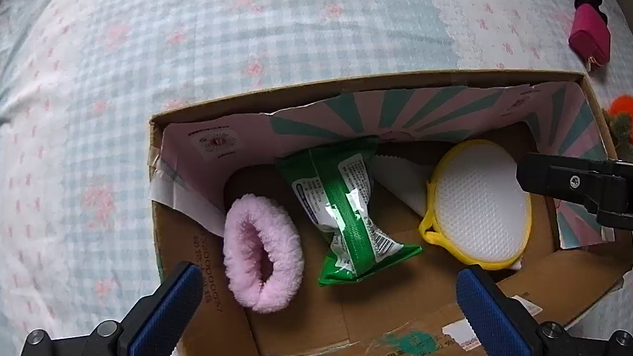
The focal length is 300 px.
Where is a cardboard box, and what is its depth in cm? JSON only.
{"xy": [364, 349], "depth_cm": 18.0}
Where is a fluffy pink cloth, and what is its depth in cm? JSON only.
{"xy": [255, 225], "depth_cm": 17.9}
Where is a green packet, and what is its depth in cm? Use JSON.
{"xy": [329, 177], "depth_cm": 20.2}
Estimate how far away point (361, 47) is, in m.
0.27
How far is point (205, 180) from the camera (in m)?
0.19
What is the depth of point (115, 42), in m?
0.25
